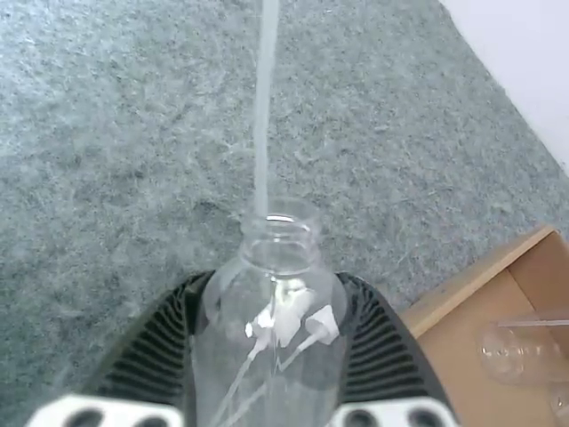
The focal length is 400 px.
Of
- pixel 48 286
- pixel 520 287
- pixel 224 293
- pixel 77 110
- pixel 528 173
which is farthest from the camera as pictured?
pixel 528 173

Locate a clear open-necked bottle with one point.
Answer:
(271,356)

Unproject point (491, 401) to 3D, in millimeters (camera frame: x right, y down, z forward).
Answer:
(127, 121, 259)

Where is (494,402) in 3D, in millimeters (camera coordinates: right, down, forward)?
(130, 122, 259)

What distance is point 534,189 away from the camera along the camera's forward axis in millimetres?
370

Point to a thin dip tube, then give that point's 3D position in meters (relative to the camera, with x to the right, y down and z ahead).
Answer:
[264,107], at (-0.021, -0.077, 0.289)

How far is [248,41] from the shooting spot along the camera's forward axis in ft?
1.022

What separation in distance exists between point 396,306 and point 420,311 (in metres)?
0.034

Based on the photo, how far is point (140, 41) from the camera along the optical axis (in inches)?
10.82

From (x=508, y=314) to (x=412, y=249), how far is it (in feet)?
0.280

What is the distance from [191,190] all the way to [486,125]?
0.291m

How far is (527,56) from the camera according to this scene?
0.393 meters

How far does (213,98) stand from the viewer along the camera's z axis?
27.6 centimetres

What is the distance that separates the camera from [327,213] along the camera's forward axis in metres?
0.271

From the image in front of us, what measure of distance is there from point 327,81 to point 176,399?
28.9cm

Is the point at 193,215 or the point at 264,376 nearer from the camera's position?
the point at 264,376

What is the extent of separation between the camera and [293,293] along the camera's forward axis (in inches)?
4.84

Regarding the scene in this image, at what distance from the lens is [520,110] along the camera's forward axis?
0.415m

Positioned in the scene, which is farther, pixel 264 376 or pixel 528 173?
pixel 528 173
